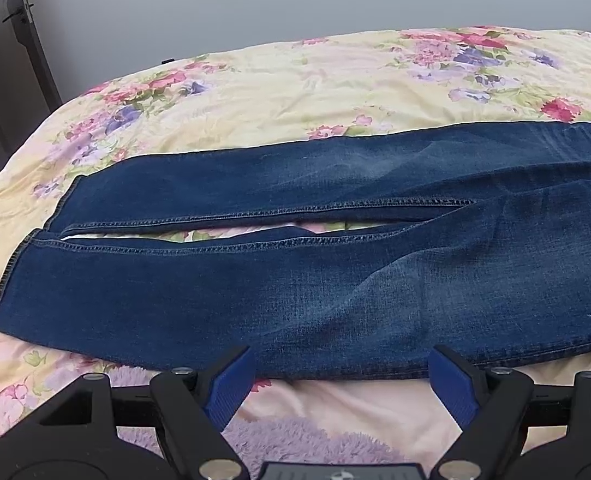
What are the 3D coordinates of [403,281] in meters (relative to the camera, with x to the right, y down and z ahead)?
(0.096, 0.037, 0.356)

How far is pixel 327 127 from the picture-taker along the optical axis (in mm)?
628

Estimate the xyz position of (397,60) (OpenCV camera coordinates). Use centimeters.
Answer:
(21.3, -39.6, 80.7)

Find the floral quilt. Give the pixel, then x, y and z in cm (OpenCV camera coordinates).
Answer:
[312, 82], at (2.9, -31.8, 77.8)

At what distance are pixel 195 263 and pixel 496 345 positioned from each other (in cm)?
30.5

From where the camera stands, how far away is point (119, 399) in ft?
0.282

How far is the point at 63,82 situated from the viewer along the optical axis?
84.21 inches

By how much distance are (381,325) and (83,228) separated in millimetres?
427

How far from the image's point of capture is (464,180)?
449 mm

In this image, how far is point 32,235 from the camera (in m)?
0.489

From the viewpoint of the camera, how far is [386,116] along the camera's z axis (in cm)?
62.3

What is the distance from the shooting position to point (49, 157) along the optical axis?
0.739m

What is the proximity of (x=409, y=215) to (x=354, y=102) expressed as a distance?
0.329 m

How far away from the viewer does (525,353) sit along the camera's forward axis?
0.951 feet

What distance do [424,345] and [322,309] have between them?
0.097 meters

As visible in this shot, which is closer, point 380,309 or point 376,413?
point 376,413

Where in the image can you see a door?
(17,11)

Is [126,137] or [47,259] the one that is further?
[126,137]

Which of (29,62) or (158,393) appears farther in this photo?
(29,62)
